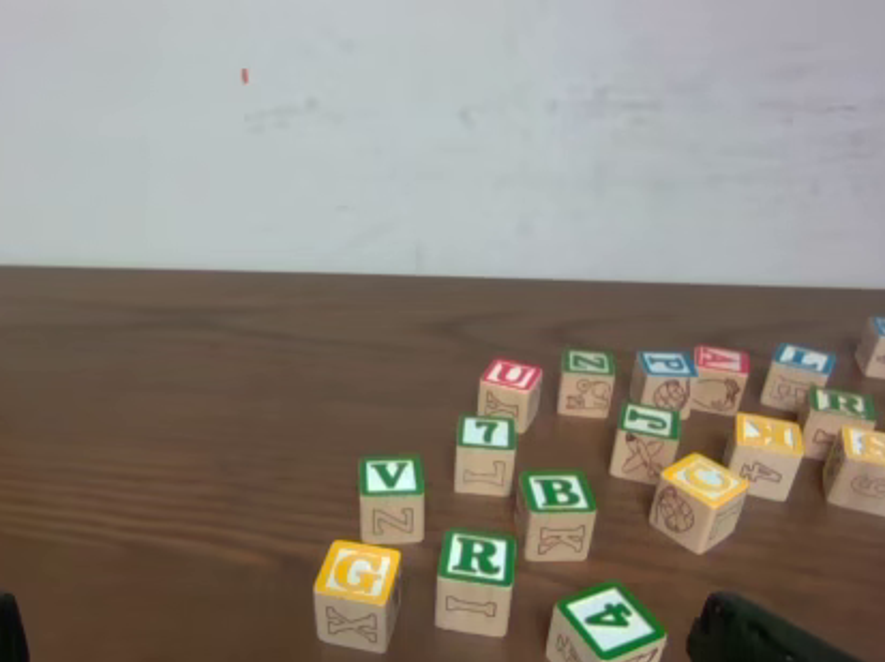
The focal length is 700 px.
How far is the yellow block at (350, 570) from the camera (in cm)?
28.8
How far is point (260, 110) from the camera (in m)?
0.573
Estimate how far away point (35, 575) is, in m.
0.330
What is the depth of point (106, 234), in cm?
65.5
